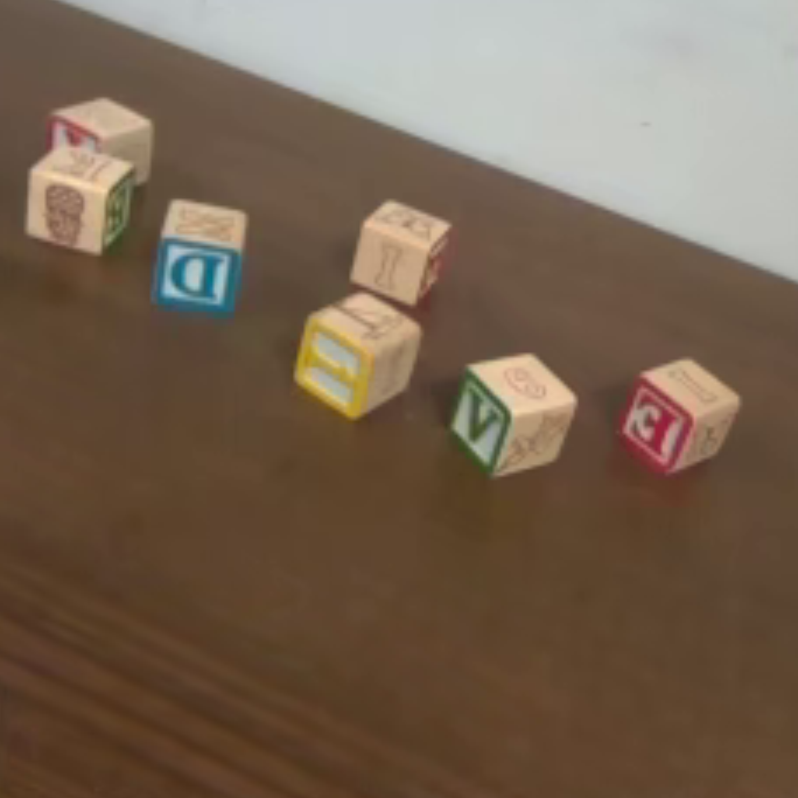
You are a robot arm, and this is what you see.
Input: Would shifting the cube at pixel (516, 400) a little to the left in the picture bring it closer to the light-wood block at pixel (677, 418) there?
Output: No.
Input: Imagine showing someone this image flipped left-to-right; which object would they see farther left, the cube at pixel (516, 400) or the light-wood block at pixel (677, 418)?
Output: The light-wood block.
